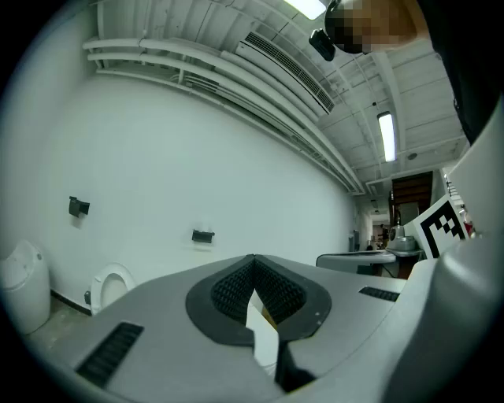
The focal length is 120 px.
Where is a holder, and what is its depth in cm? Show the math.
Location: (204, 235)
Edge pixels: (192, 235), (213, 238)
Size in pixels = √((213 − 192)² + (238 − 235)²) = 21 px
Real size ≈ 17.7 cm
Distance = focal length × real size / size in pixels = 120 × 17.7 / 21 = 101.1 cm
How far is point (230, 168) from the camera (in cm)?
125.3
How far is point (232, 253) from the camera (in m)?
1.12
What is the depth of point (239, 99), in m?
1.23
